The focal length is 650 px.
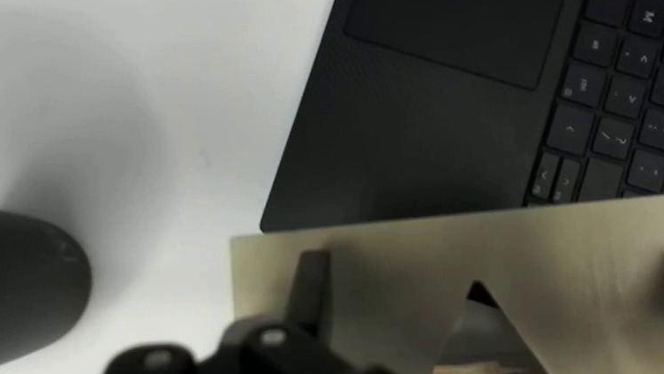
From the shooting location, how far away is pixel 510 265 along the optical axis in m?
0.16

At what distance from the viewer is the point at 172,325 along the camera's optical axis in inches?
11.81

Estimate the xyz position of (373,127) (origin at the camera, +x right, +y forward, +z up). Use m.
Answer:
(0.019, 0.295, 0.027)

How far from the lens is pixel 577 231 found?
0.527 feet

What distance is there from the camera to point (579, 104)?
0.28 meters

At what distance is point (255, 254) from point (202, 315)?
0.468ft

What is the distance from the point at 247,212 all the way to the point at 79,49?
11.4 centimetres

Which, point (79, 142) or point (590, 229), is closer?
point (590, 229)

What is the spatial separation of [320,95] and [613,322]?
6.98 inches

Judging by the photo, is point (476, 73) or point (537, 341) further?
point (476, 73)

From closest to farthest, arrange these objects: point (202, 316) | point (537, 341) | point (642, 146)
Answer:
point (537, 341) < point (642, 146) < point (202, 316)

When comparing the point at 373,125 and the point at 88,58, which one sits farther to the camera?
the point at 88,58

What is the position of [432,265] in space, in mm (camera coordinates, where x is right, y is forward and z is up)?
(26, 164, -20)

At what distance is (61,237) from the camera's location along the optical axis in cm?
29.8

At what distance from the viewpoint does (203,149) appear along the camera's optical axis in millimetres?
309

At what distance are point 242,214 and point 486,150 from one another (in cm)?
11.5

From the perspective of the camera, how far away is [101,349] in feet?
0.99

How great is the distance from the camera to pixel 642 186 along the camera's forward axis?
273 millimetres

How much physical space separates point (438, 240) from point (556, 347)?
0.132 feet

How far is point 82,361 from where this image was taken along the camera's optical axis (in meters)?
0.30

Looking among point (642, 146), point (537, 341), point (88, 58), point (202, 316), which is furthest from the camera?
point (88, 58)

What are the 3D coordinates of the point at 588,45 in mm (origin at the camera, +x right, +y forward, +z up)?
(115, 284, 63)

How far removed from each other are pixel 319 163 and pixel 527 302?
151mm
